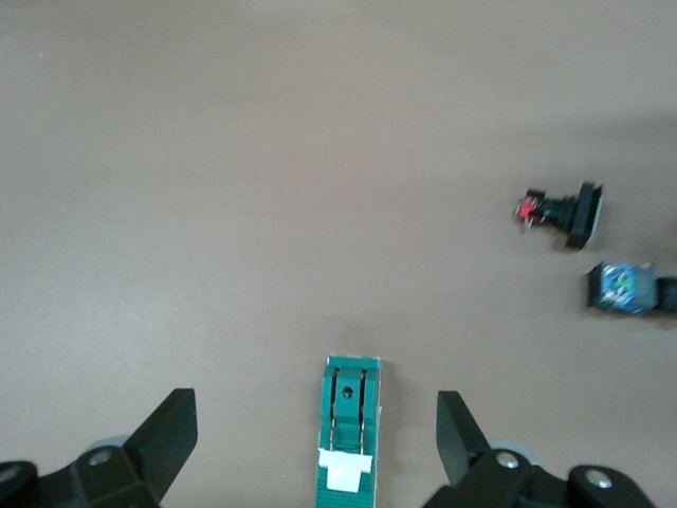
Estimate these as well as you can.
Estimate, in the real 3D scene, the distance from the switch located at (349, 440) to the spot at (268, 382).
Answer:
9 cm
What's the range from the camera to the spot at (310, 286)?
Answer:
39 cm
Guess how far the switch located at (349, 440) is from the lens.
Answer:
30 cm
I'm trying to tell which is farther from the camera, the spot at (623, 365) or the spot at (566, 42).
Answer:
the spot at (566, 42)
